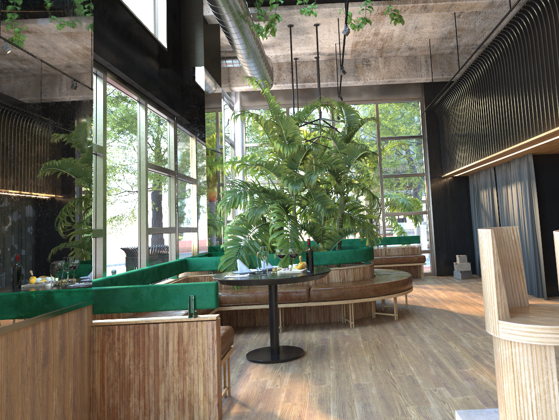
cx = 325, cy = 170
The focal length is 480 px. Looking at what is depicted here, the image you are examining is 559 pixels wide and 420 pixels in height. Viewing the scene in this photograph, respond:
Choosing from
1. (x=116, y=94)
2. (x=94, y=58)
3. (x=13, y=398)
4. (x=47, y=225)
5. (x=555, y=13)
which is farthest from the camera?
(x=555, y=13)

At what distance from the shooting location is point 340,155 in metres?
6.71

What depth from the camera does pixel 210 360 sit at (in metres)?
2.99

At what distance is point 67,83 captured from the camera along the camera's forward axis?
2.88 meters

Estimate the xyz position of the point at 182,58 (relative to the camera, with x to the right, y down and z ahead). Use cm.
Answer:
(-187, -146, 629)

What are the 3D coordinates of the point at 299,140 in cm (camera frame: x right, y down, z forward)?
(-37, -42, 676)

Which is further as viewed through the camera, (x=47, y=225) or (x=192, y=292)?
(x=192, y=292)

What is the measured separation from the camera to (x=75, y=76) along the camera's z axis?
2.98 m

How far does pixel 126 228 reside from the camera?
468 centimetres

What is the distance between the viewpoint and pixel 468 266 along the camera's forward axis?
30.4 feet

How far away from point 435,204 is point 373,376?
22.0 feet

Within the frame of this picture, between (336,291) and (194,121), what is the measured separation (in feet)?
9.14

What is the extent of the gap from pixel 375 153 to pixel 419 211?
13.9 ft

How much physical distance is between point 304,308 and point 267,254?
1795mm

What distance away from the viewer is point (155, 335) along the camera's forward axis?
301 centimetres

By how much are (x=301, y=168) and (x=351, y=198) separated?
1270mm

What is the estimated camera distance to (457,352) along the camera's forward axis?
14.0 feet

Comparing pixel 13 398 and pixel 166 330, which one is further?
pixel 166 330

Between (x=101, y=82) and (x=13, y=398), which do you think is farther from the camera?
(x=101, y=82)

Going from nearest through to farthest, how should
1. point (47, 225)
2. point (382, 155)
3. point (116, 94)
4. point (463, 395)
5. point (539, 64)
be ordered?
point (47, 225) < point (463, 395) < point (116, 94) < point (539, 64) < point (382, 155)

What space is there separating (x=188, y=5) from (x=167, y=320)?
15.2ft

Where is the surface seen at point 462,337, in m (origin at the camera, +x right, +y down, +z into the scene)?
(1.35, 1.64, 4.77)

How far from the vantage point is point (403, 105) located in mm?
10546
